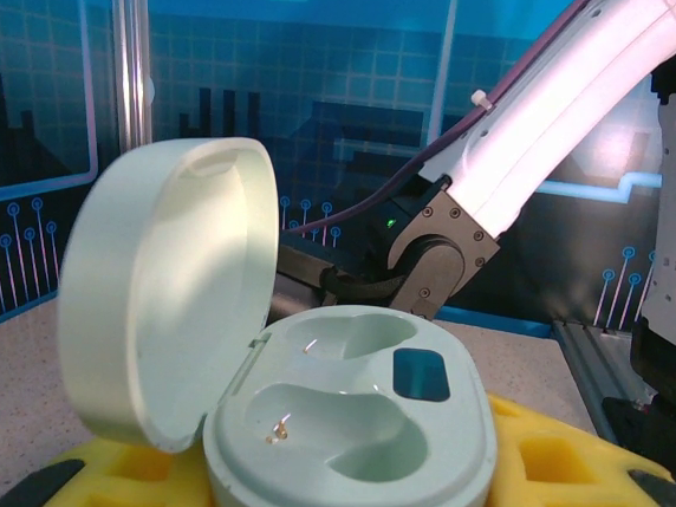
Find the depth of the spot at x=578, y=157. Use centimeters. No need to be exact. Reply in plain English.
From the lens, the spot at x=578, y=157 is about 64 centimeters away.
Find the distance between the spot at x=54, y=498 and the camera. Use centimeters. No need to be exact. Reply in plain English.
The camera sees the spot at x=54, y=498 at a depth of 6 centimeters.
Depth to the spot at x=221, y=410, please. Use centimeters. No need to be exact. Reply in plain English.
Seen from the camera, the spot at x=221, y=410 lies at a depth of 8 centimeters.
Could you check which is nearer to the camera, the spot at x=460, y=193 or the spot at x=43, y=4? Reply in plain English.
From the camera's viewpoint, the closer of the spot at x=460, y=193 and the spot at x=43, y=4 is the spot at x=460, y=193.
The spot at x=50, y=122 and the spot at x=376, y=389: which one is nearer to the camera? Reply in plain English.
Comparing how far the spot at x=50, y=122 and the spot at x=376, y=389 are from the camera, the nearer is the spot at x=376, y=389.
